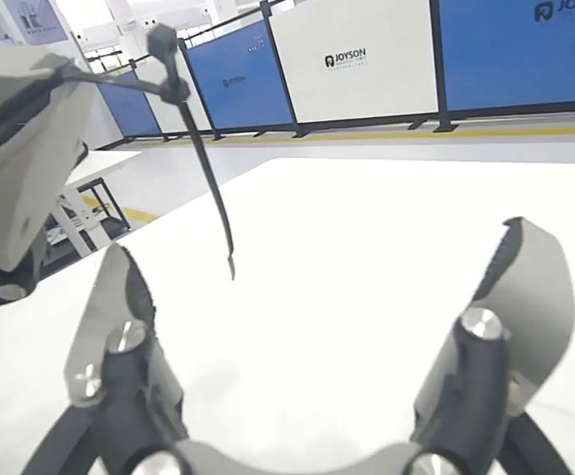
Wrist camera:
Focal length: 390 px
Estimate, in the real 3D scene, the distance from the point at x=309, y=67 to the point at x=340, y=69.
approx 28 cm
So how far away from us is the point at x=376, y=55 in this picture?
Approximately 239 cm.
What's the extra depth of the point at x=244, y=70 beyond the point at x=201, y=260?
261 cm.
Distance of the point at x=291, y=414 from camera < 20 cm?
No.
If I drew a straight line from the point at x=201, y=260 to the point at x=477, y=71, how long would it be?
They're about 225 cm apart.
